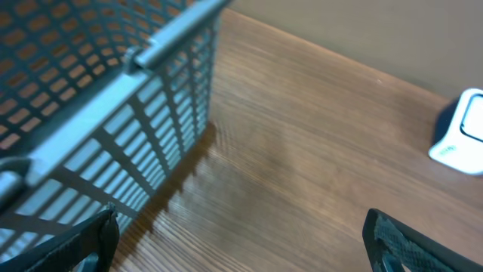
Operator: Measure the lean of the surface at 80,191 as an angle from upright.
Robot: 5 degrees
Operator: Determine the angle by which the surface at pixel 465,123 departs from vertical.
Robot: 71 degrees
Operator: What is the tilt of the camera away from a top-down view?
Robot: 29 degrees
